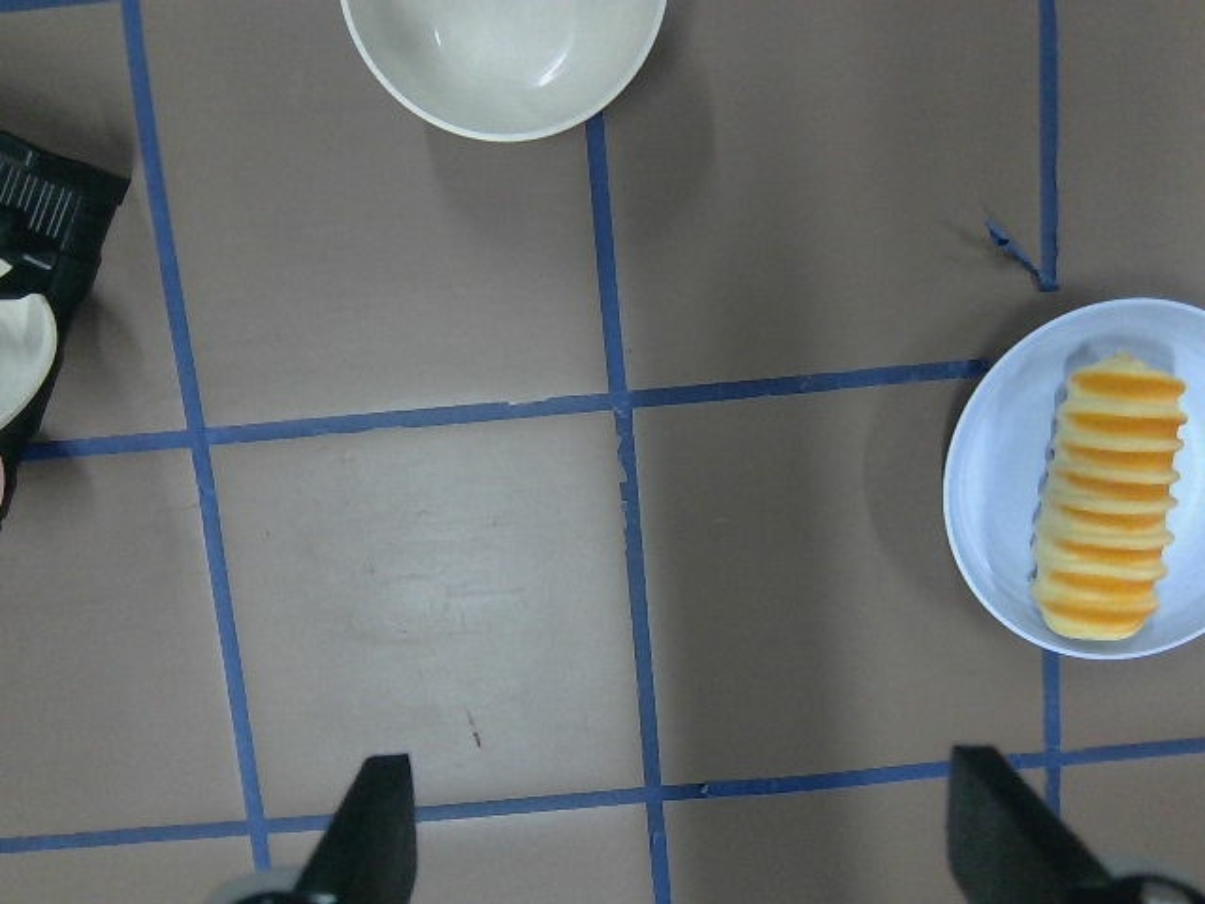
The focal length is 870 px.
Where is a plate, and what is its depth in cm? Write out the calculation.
Position in the image: (1002, 434)
Edges: (1074, 311), (1074, 654)
Apparent size = 654 − 311 = 343 px
Real size ≈ 19.0 cm
Depth = focal length × real size / apparent size = 870 × 19.0 / 343 = 48.2 cm
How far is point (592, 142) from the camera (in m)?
0.467
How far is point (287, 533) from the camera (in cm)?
49.9
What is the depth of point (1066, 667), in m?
0.514
